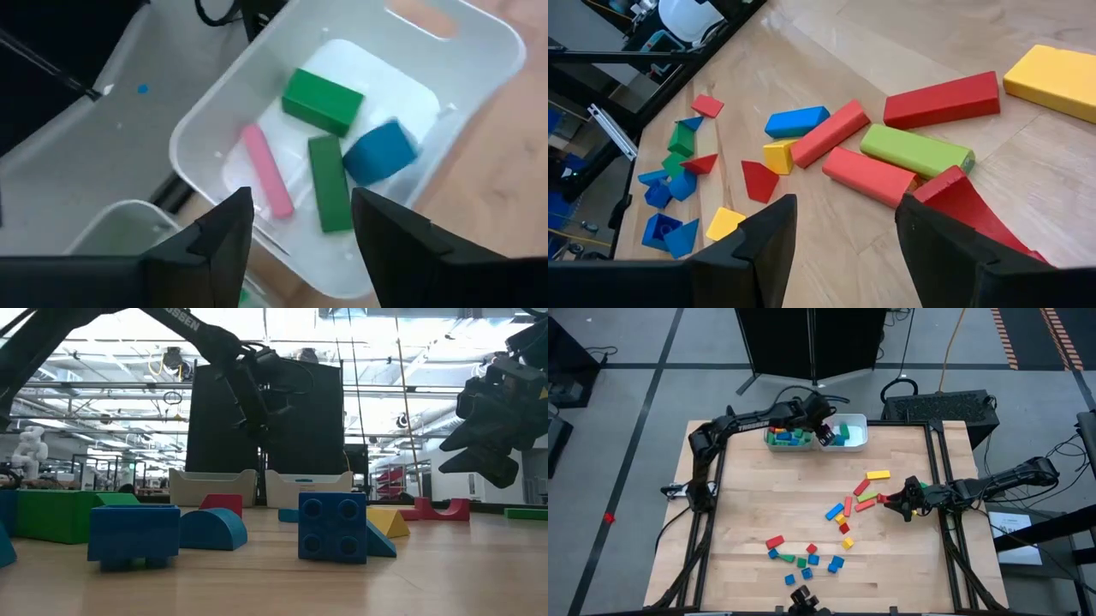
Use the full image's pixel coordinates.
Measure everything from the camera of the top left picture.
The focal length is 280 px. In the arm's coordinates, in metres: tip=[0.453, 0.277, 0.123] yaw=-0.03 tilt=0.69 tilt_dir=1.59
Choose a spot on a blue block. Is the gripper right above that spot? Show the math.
Blue block: pixel (381, 153)
Going straight down, the gripper lands at: (296, 229)
Offset right in the image ≈ 0.054 m
Offset up in the image ≈ 0.041 m
Image right, in the arm's axes = (cos(yaw), sin(yaw)) = (cos(-0.03), sin(-0.03)) = (1.000, -0.030)
Image up, in the arm's axes = (-sin(yaw), cos(yaw)) = (0.030, 1.000)
Move = offset right × image right + offset up × image up = 0.054 × (1.000, -0.030) + 0.041 × (0.030, 1.000) = (0.055, 0.039) m
New position = tip + move = (0.453, 0.277) + (0.055, 0.039) = (0.508, 0.316) m
Length of the move = √(0.055² + 0.039²) = 0.067 m
Lined up (within 0.02 m)? 0.067 ≥ 0.02, so no
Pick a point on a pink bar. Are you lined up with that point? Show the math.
Pink bar: pixel (266, 171)
Going straight down, the gripper lands at: (296, 229)
Offset right in the image ≈ -0.022 m
Offset up in the image ≈ 0.041 m
Image right, in the arm's axes = (cos(yaw), sin(yaw)) = (cos(-0.03), sin(-0.03)) = (1.000, -0.030)
Image up, in the arm's axes = (-sin(yaw), cos(yaw)) = (0.030, 1.000)
Move = offset right × image right + offset up × image up = -0.022 × (1.000, -0.030) + 0.041 × (0.030, 1.000) = (-0.021, 0.042) m
New position = tip + move = (0.453, 0.277) + (-0.021, 0.042) = (0.432, 0.319) m
Length of the move = √((-0.021)² + 0.042²) = 0.047 m
Lined up (within 0.02 m)? 0.047 ≥ 0.02, so no
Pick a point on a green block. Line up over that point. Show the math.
Green block: pixel (322, 101)
Going straight down, the gripper lands at: (296, 229)
Offset right in the image ≈ 0.021 m
Offset up in the image ≈ 0.093 m
Image right, in the arm's axes = (cos(yaw), sin(yaw)) = (cos(-0.03), sin(-0.03)) = (1.000, -0.030)
Image up, in the arm's axes = (-sin(yaw), cos(yaw)) = (0.030, 1.000)
Move = offset right × image right + offset up × image up = 0.021 × (1.000, -0.030) + 0.093 × (0.030, 1.000) = (0.024, 0.092) m
New position = tip + move = (0.453, 0.277) + (0.024, 0.092) = (0.477, 0.369) m
Length of the move = √(0.024² + 0.092²) = 0.095 m
Already lined up (within 0.02 m)? 0.095 ≥ 0.02, so no
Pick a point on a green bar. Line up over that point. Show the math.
Green bar: pixel (327, 185)
Going straight down, the gripper lands at: (296, 229)
Offset right in the image ≈ 0.024 m
Offset up in the image ≈ 0.030 m
Image right, in the arm's axes = (cos(yaw), sin(yaw)) = (cos(-0.03), sin(-0.03)) = (1.000, -0.030)
Image up, in the arm's axes = (-sin(yaw), cos(yaw)) = (0.030, 1.000)
Move = offset right × image right + offset up × image up = 0.024 × (1.000, -0.030) + 0.030 × (0.030, 1.000) = (0.025, 0.029) m
New position = tip + move = (0.453, 0.277) + (0.025, 0.029) = (0.478, 0.306) m
Length of the move = √(0.025² + 0.029²) = 0.038 m
Already lined up (within 0.02 m)? 0.038 ≥ 0.02, so no
